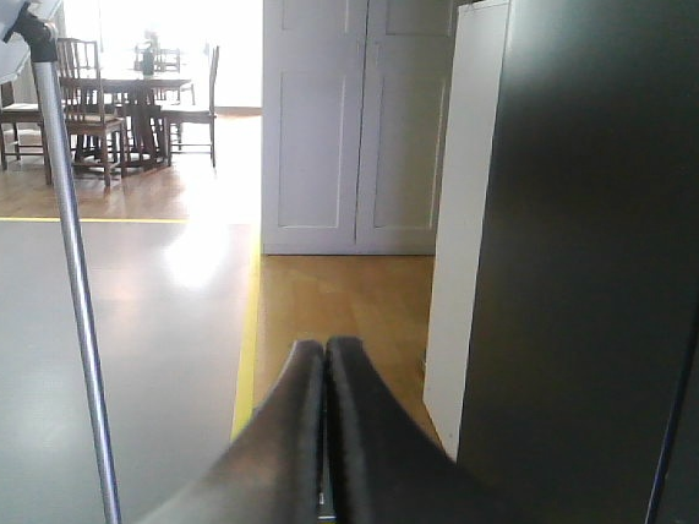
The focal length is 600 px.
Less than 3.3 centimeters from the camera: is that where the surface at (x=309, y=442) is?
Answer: no
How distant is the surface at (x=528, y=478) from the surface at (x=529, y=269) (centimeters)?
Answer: 34.2
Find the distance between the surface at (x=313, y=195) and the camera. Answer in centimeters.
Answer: 289.1
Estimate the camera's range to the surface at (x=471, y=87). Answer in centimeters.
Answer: 143.3
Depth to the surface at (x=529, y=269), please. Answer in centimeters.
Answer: 100.6
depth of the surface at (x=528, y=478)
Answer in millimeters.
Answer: 1031
